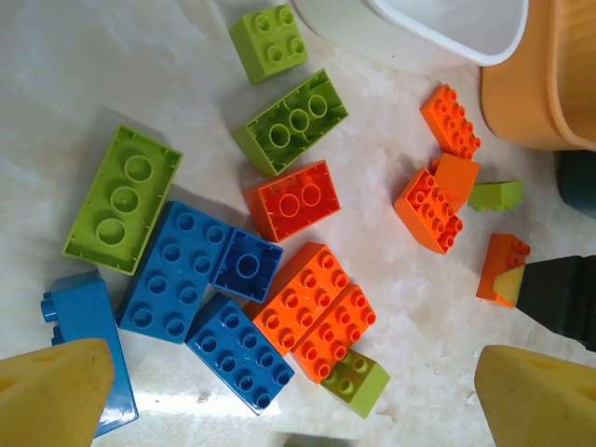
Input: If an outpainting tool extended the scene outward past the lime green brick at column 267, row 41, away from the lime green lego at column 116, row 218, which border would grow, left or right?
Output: right
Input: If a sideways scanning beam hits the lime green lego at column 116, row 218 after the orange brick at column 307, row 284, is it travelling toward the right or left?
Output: left
